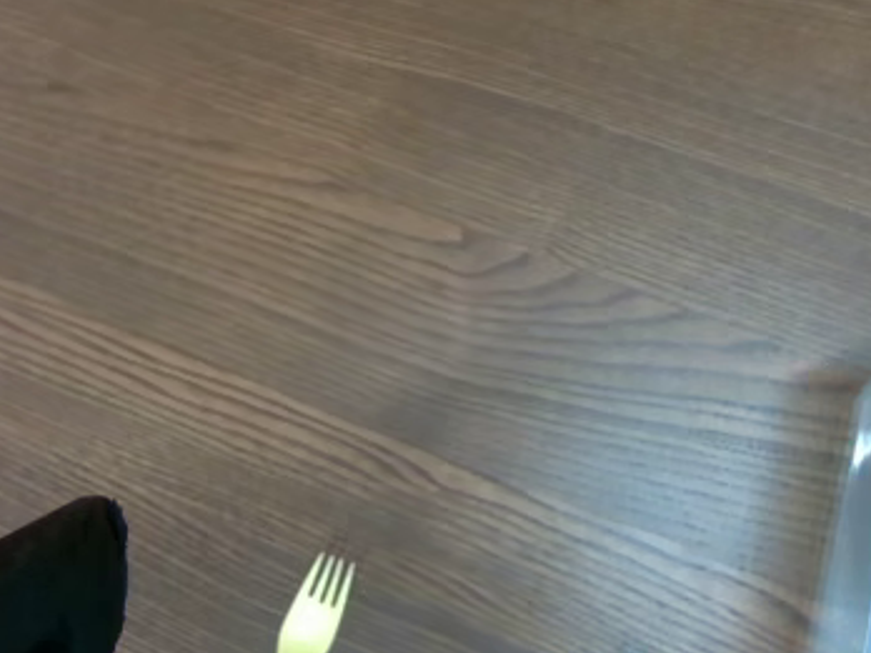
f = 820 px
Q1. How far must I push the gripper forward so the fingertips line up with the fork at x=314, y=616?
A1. Around 20.7 cm

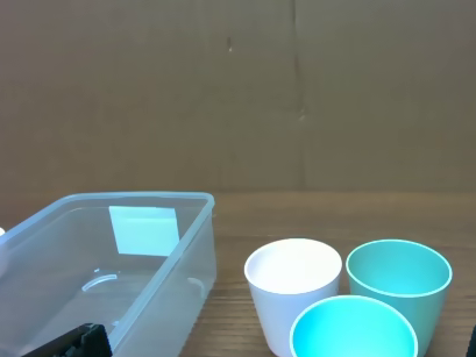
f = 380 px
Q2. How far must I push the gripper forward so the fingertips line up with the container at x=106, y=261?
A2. Around 31.3 cm

